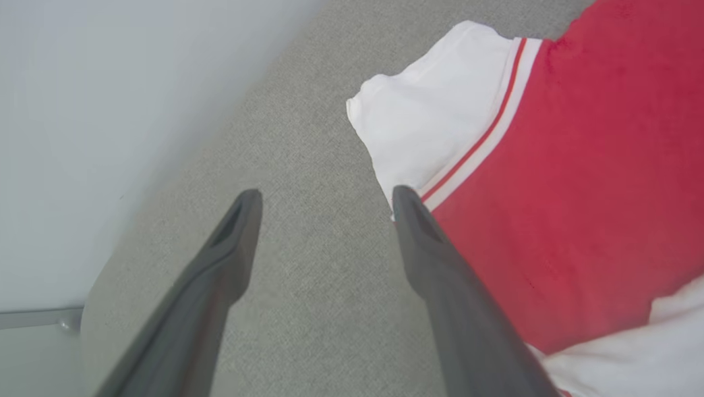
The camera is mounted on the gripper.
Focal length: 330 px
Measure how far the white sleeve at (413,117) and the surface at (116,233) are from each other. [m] 0.57
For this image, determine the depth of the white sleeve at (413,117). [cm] 26
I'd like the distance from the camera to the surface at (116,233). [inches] 23
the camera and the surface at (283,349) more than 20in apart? Nope.
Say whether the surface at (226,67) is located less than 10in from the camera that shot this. Nope.
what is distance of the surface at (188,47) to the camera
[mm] 418
